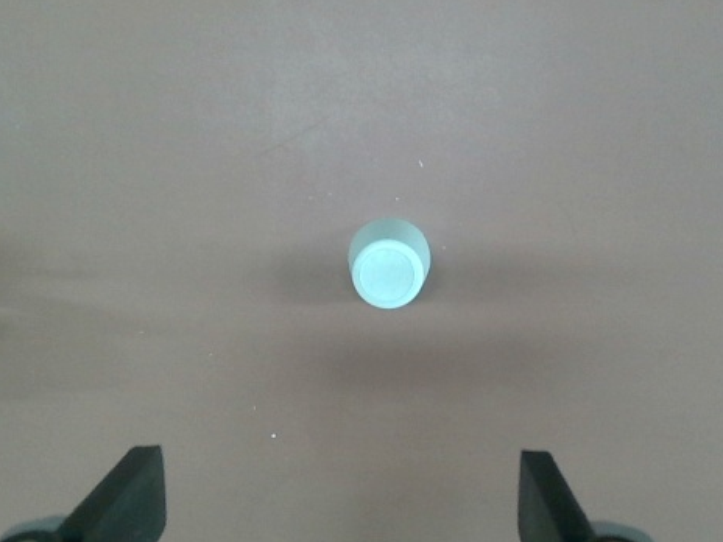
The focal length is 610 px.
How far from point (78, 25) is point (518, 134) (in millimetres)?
404

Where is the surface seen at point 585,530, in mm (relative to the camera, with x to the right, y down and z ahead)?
(43, 50, 116)

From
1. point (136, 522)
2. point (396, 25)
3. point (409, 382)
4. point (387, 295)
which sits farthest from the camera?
point (409, 382)

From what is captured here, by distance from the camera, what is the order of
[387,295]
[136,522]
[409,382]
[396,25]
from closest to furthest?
[136,522]
[387,295]
[396,25]
[409,382]

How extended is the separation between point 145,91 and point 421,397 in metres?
0.382

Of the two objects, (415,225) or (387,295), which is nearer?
(387,295)

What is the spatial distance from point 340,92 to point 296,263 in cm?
16.1

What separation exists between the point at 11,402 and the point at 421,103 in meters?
0.491

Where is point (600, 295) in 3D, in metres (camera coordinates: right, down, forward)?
(0.223, 0.022, 0.554)

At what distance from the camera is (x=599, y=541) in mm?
110

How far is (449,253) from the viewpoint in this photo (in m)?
0.555

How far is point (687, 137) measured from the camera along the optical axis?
522 millimetres

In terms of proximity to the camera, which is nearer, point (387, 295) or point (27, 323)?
point (387, 295)

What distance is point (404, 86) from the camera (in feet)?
1.736

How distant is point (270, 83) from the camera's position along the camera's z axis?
536 millimetres

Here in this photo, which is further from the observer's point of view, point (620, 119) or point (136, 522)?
point (620, 119)

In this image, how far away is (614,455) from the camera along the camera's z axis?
1.910ft

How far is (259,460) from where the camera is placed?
60.5cm

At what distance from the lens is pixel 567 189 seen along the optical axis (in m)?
0.537

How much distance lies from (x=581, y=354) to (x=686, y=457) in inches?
5.88

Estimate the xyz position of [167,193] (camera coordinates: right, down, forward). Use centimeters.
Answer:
(-17.8, -7.2, 56.0)

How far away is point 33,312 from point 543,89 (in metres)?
0.520

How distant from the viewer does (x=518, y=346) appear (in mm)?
568
